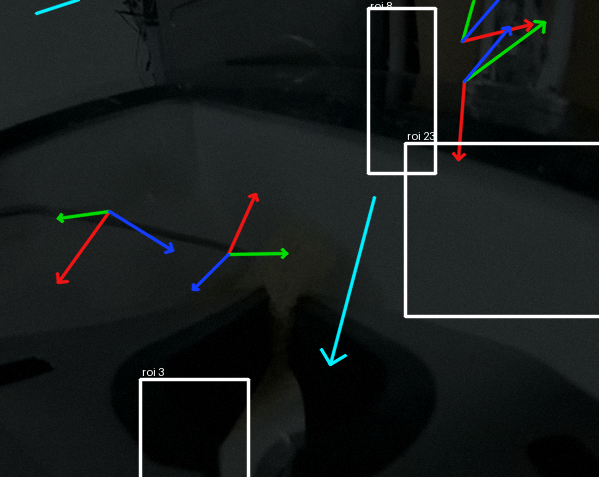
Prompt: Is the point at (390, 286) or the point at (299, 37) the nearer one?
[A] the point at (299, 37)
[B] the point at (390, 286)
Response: B

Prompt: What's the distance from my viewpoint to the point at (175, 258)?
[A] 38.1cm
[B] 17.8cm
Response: B

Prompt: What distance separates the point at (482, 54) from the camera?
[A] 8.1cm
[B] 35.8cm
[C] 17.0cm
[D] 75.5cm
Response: A

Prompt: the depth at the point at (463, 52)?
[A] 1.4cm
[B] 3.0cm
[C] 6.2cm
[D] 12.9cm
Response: D

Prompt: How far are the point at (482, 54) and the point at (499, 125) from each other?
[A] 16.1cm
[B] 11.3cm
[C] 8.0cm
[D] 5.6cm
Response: D

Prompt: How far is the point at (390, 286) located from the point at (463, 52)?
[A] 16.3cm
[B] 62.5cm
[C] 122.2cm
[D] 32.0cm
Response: A

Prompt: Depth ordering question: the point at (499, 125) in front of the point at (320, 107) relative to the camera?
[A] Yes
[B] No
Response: A

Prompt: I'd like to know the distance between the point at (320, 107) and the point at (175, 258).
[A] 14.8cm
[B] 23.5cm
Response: A

